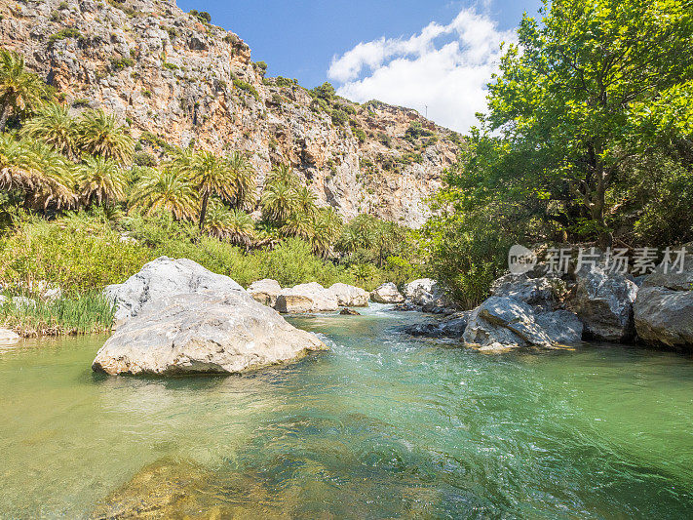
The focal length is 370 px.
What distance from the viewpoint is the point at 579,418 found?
5.01 meters

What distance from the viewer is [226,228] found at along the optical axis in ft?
120

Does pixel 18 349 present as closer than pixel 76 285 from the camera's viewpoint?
Yes

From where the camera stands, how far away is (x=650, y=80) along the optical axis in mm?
11279

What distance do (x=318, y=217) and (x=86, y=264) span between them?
35343mm

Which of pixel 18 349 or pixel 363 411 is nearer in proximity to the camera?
pixel 363 411

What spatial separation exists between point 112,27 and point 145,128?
17.7 metres

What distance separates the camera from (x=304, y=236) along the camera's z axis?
42.3 metres

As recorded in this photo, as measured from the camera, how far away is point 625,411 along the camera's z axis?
528 cm

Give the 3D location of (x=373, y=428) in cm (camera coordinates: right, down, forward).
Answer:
(33, 208, 458)

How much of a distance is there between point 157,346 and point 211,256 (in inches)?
733

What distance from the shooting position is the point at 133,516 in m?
2.69

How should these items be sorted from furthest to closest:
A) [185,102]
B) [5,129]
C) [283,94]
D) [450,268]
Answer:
1. [283,94]
2. [185,102]
3. [5,129]
4. [450,268]

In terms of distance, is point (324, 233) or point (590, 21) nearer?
point (590, 21)

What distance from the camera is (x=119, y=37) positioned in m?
54.3

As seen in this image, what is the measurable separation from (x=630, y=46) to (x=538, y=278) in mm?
7353

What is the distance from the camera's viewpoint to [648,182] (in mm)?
11663

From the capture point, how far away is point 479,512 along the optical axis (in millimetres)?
2928

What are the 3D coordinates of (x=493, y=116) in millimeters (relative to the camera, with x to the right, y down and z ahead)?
(5288, -5173, 13511)

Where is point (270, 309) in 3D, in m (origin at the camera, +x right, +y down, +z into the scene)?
(-2.00, 1.30, 9.56)

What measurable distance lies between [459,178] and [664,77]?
6.42 m

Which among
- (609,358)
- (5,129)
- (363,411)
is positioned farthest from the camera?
(5,129)

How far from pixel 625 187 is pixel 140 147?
180 ft
